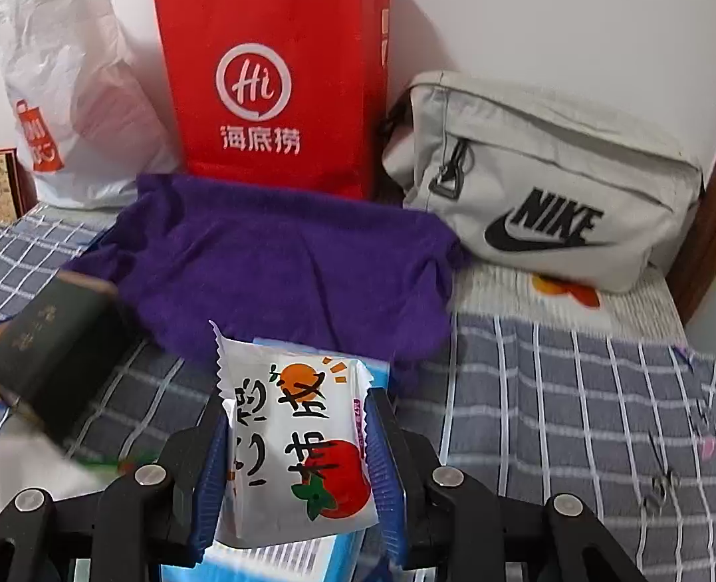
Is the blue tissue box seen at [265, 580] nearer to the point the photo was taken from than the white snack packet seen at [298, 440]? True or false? false
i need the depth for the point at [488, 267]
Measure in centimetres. approximately 41.7 centimetres
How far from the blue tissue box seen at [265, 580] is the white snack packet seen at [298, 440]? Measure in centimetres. approximately 9.9 centimetres
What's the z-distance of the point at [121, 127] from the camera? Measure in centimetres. approximately 39.2 centimetres
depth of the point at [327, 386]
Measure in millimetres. approximately 121 millimetres
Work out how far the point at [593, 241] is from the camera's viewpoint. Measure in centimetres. approximately 36.0 centimetres
